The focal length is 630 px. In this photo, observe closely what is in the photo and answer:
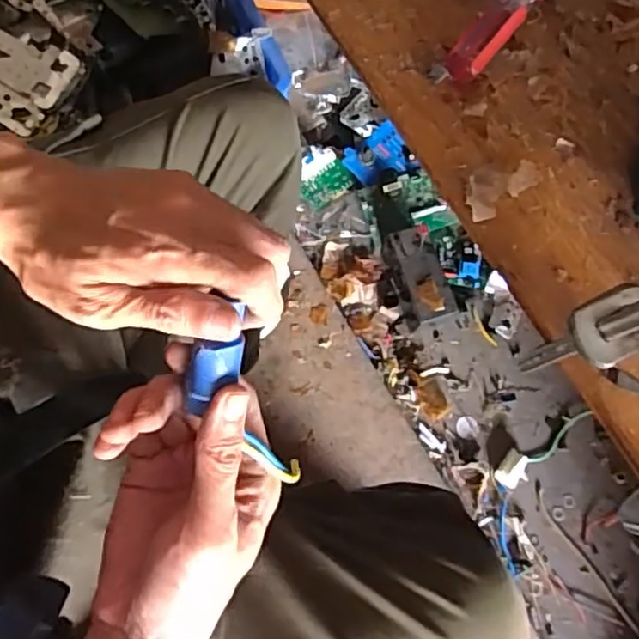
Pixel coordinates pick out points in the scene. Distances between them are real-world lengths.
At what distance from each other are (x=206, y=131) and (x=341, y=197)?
23.29 inches

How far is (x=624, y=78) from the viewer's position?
1.162 feet

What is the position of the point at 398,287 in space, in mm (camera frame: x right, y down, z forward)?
(133, -60, 1070)

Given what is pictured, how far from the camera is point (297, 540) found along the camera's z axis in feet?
1.516

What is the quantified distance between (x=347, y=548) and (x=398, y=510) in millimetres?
72

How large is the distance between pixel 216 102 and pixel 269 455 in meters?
0.340

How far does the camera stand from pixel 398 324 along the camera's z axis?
107.1cm

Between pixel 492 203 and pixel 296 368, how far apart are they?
71.4 cm

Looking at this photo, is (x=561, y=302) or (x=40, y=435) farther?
(x=40, y=435)

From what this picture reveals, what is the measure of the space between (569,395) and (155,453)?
2.838 feet

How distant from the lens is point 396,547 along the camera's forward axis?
47.7 cm

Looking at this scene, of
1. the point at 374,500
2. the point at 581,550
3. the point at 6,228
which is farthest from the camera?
the point at 581,550

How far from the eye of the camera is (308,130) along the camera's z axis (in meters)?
1.148

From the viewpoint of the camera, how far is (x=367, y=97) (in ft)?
3.824

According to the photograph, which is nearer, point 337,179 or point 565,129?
point 565,129

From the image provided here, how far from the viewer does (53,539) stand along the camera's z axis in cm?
40.9

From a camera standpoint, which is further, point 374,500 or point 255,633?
point 374,500

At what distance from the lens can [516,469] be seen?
1.015 metres

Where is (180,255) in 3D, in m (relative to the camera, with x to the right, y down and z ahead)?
(-0.060, -0.029, 0.271)

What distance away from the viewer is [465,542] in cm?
49.3

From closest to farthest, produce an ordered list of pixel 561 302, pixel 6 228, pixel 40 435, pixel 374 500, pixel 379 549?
pixel 6 228
pixel 561 302
pixel 40 435
pixel 379 549
pixel 374 500

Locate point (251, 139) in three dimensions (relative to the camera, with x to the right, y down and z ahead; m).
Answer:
(-0.062, -0.165, 0.553)

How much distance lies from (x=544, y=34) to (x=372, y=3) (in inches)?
4.21
